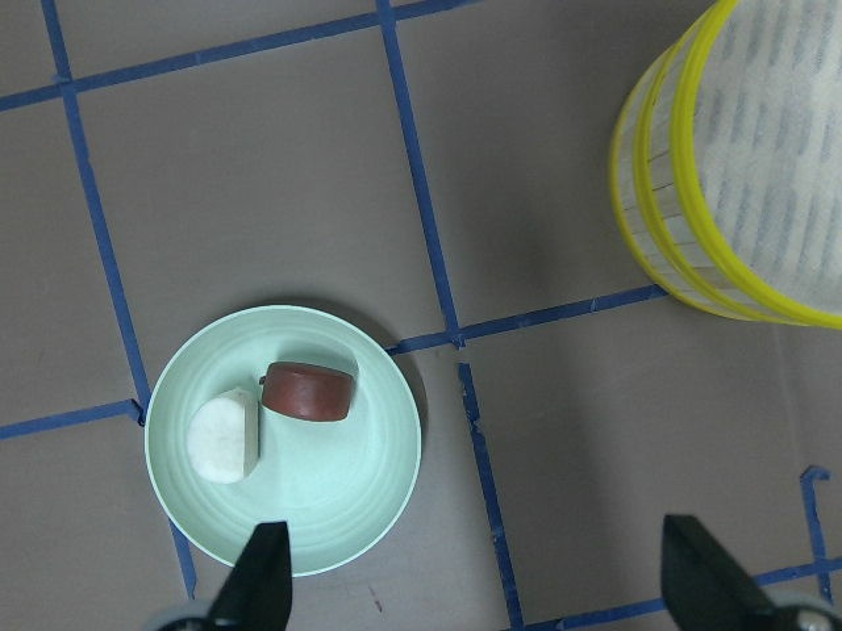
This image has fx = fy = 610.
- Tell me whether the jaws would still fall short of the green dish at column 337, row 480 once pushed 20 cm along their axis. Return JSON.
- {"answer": true}
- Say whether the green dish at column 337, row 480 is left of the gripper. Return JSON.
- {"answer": true}
